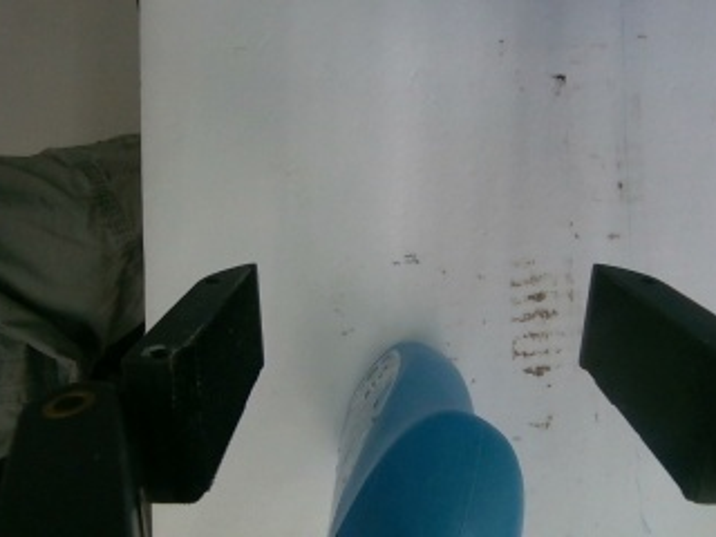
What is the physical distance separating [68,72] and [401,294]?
0.960m

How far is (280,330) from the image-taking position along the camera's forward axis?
0.294 meters

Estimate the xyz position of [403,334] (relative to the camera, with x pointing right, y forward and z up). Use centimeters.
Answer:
(2.8, 29.3, -4.0)

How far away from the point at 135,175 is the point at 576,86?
1.096 feet

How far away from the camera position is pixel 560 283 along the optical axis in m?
0.290

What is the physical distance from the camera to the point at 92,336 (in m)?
0.410

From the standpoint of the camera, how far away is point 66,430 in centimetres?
6.2

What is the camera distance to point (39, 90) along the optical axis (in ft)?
3.117

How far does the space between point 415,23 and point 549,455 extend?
275 millimetres

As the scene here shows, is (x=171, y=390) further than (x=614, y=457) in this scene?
No

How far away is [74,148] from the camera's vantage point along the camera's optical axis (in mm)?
415

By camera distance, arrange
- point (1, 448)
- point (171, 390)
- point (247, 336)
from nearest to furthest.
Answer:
point (171, 390), point (247, 336), point (1, 448)

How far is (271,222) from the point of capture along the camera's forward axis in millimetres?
294

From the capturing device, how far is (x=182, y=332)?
2.95 inches

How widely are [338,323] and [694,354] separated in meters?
0.232

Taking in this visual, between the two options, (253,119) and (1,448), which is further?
(1,448)

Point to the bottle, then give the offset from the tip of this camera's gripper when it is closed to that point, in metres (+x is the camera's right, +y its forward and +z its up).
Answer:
[424,455], offset (0.006, 0.033, -0.049)

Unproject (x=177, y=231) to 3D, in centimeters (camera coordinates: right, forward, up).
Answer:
(-10.7, 29.6, 2.2)
